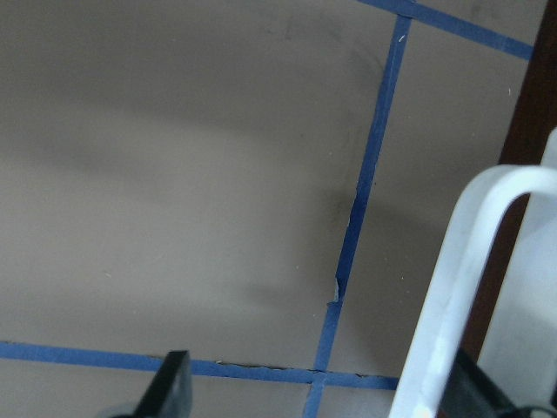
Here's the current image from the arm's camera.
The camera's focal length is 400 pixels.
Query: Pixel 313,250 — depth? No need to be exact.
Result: Pixel 313,250 lies at roughly 26 cm from the camera.
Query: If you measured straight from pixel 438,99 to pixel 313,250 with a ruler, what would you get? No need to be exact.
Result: Pixel 313,250 lies at a distance from pixel 438,99 of about 13 cm.
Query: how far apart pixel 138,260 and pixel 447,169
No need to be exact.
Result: Pixel 138,260 and pixel 447,169 sit about 21 cm from each other.
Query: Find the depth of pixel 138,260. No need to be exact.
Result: Looking through the camera, pixel 138,260 is about 24 cm away.
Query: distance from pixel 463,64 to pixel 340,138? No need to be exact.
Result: Pixel 463,64 and pixel 340,138 sit about 10 cm from each other.
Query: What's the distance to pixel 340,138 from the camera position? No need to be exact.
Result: The z-distance from the camera to pixel 340,138 is 25 cm.
